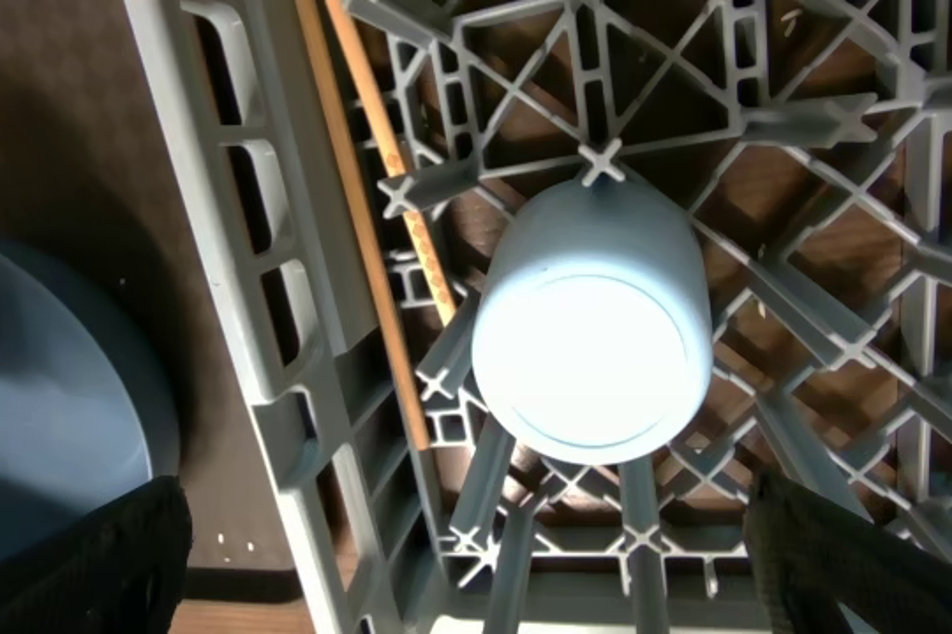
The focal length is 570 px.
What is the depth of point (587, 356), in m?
0.133
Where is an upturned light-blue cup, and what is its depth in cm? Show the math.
Position in the image: (591, 317)
Endpoints: (473, 329), (708, 314)
Apparent span = sqrt((708 - 473)**2 + (329 - 314)**2) = 235 px
True span ~ 5.5 cm
Depth = focal length * true span / apparent span = 570 * 5.5 / 235 = 13.3 cm
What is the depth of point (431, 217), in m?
0.228
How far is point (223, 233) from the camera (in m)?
0.159
